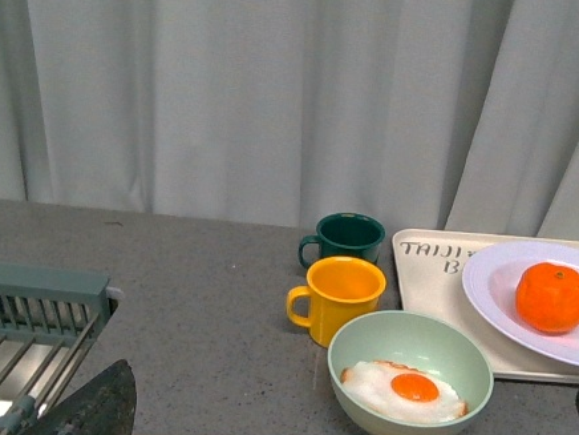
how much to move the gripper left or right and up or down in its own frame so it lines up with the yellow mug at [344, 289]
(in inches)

right by 1.2, down by 8.0

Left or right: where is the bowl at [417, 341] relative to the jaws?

right

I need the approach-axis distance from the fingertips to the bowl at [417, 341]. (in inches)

12.2

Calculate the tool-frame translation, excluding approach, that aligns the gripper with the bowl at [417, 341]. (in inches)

right by 3.7, down by 8.6

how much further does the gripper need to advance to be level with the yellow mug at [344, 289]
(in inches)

14.9

